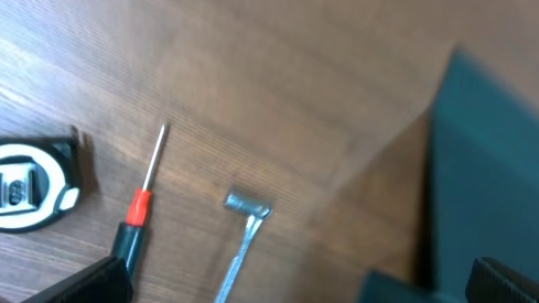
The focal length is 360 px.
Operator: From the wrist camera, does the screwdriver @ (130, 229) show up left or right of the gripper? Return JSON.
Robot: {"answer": "left"}
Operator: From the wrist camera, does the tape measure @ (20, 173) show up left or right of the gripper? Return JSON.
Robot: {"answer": "left"}
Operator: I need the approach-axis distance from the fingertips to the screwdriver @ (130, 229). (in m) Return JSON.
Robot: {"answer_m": 0.109}
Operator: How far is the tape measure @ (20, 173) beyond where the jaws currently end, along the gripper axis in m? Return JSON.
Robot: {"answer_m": 0.095}
